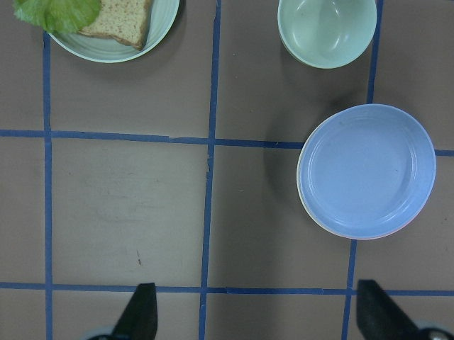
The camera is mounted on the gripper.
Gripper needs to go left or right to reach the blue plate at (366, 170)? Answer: right
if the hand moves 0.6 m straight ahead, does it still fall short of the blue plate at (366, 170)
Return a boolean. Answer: False
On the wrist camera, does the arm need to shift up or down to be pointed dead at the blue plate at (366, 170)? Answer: up
